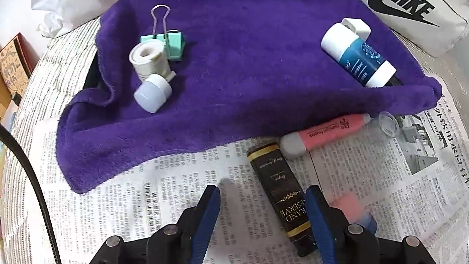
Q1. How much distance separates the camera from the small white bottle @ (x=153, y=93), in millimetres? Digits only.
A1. 128

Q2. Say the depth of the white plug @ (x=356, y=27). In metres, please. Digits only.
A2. 0.193

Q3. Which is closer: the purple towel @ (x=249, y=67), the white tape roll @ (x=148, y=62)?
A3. white tape roll

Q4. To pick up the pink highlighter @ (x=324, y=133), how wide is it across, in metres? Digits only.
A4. 0.015

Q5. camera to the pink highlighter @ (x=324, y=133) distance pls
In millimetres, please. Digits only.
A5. 144

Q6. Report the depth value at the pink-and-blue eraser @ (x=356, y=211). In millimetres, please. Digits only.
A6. 115

